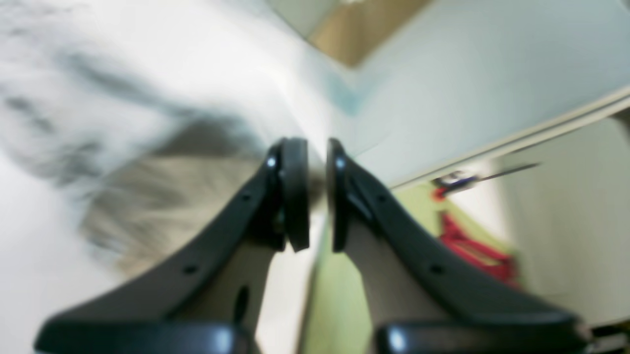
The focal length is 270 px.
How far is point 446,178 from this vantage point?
0.771 meters

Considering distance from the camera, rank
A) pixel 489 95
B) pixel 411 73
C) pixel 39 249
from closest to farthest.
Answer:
pixel 39 249 → pixel 489 95 → pixel 411 73

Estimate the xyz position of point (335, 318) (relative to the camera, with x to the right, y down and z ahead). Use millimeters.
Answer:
(28, 200, 381)

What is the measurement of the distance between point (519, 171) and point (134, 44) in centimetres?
136.1

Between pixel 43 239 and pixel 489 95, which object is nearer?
pixel 43 239

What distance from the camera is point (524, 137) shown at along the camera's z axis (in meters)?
0.298

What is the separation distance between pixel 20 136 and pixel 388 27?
0.670 metres

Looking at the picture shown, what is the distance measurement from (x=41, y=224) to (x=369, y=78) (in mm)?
581

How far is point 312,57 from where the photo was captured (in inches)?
23.60

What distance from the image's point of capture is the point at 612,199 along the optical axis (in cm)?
89.2

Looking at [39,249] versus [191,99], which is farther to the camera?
[191,99]

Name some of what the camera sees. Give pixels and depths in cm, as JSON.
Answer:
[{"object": "blurred t-shirt", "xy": [162, 197], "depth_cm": 30.3}]

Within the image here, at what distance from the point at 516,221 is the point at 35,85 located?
1382mm

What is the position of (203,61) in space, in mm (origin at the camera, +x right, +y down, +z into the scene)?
(-169, -174, 403)

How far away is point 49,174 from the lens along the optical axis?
0.247 metres

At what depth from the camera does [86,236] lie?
0.814 feet

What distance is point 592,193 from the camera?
0.934m

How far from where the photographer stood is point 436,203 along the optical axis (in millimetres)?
716
